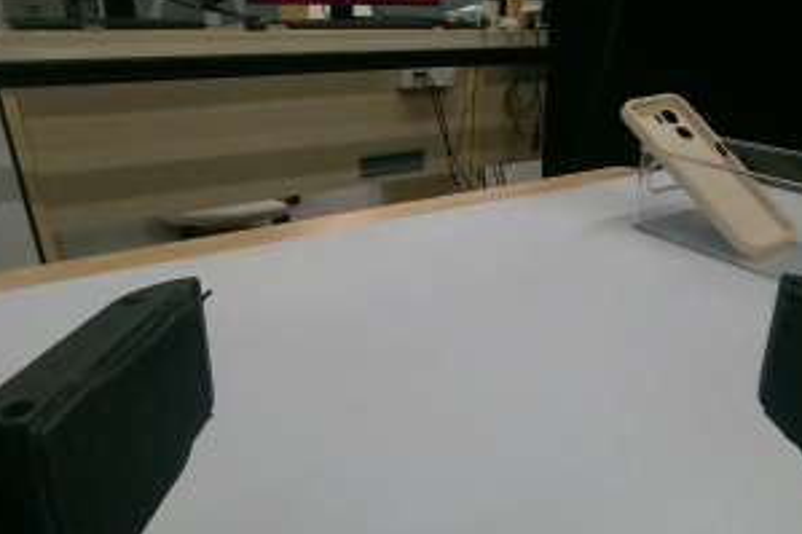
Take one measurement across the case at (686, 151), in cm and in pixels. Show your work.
Actual size ~ 17.1 cm
Endpoints: (638, 99), (774, 248)
Size in pixels = sqrt((774 - 638)**2 + (248 - 99)**2) = 202 px
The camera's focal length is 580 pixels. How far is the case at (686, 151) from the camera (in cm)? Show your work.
Depth = focal length * actual size / size in pixels = 580 * 17.1 / 202 = 49.1 cm
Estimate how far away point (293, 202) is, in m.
2.19
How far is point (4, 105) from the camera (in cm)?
118.2
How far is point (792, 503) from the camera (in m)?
0.23
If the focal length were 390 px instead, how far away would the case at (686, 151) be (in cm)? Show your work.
Depth = focal length * actual size / size in pixels = 390 * 17.1 / 202 = 33.0 cm
